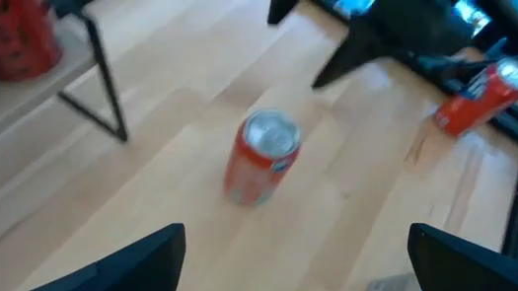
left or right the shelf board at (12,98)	Left
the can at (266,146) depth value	12 inches
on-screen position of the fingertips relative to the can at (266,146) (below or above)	Below
